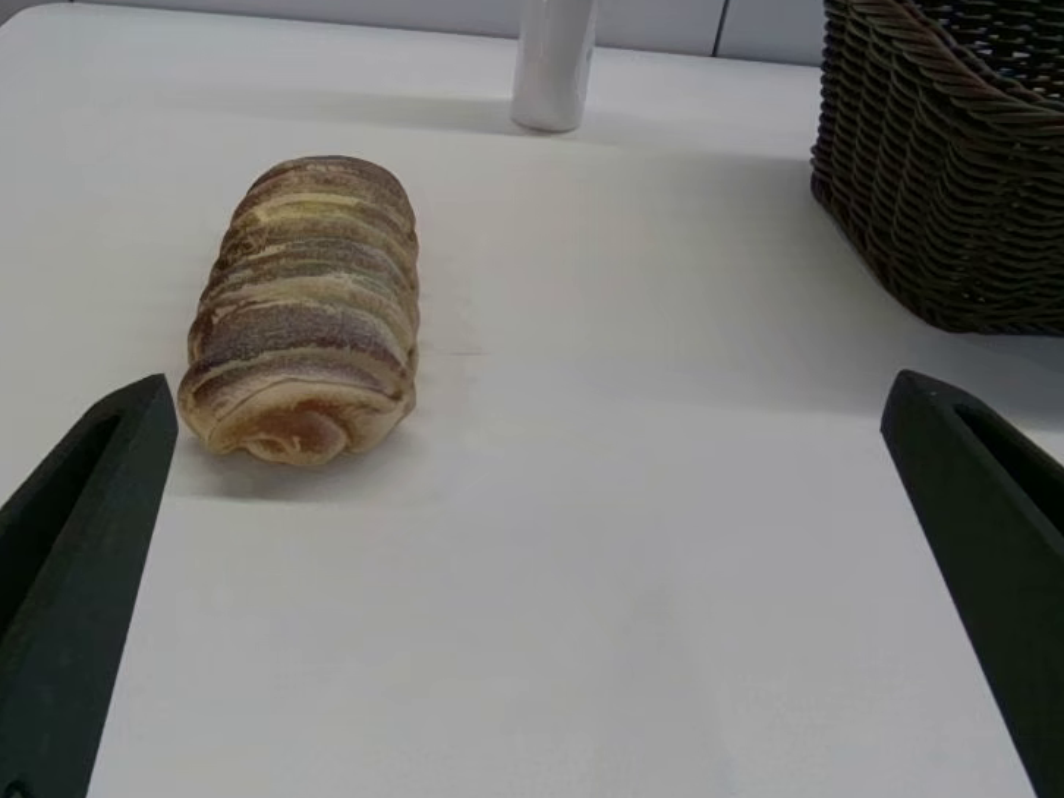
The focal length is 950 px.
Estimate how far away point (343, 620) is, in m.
0.240
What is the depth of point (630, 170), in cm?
46.1
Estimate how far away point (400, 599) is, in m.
0.247
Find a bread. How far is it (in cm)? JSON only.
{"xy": [298, 394], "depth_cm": 25.9}
